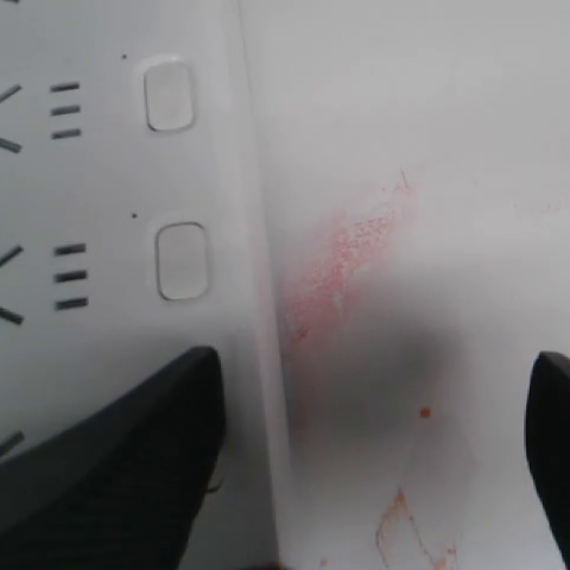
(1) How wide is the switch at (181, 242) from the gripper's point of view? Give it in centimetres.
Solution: 1.1 cm
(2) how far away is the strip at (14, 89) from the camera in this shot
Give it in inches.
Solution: 5.4 in
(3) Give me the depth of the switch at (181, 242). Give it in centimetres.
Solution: 13.1 cm
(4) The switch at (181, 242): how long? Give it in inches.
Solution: 0.7 in
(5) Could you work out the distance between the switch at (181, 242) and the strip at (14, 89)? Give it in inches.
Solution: 2.2 in
